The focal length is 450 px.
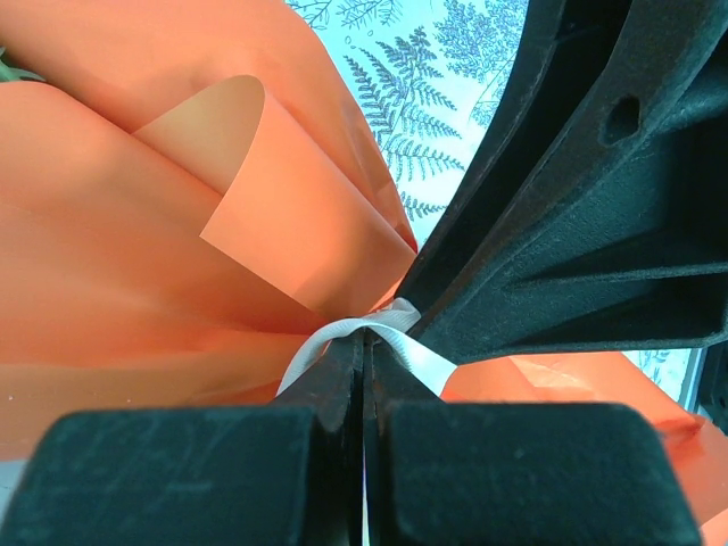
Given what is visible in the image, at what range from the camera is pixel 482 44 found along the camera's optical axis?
290 millimetres

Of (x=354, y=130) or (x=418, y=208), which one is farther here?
(x=418, y=208)

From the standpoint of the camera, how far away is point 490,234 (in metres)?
0.11

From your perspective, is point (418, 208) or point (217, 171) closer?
point (217, 171)

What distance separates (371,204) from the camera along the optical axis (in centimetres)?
15.8

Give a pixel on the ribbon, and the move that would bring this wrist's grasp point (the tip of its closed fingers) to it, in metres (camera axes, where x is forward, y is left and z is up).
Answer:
(316, 345), offset (-0.024, 0.013, -0.001)

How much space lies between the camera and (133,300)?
0.407 feet

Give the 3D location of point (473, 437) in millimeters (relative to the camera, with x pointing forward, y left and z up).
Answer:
(32, -8, -12)

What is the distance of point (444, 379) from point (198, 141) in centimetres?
9.8

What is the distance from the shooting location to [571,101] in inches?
4.45

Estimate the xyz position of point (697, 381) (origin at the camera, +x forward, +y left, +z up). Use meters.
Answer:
(0.363, -0.278, -0.089)

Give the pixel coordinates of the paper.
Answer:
(125, 228)

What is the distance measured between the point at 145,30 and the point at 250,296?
0.08 m

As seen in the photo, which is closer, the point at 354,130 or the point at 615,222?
the point at 615,222

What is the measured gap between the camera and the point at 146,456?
3.2 centimetres

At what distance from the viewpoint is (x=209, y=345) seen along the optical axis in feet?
0.44

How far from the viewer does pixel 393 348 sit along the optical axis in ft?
0.39

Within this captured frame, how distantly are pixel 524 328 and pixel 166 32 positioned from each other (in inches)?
5.20

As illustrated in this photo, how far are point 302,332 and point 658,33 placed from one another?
122 mm
